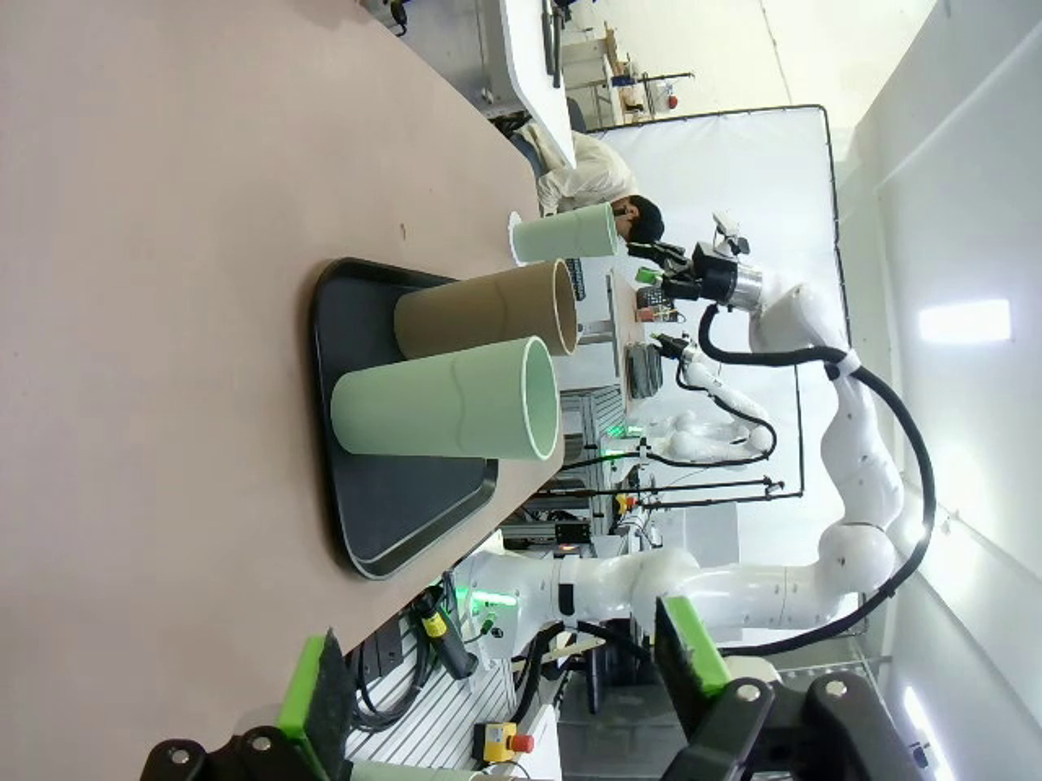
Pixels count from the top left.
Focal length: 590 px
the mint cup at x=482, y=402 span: 17 cm.
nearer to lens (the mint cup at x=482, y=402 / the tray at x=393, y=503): The mint cup.
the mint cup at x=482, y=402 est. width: 7 cm.
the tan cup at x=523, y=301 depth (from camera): 48 cm.
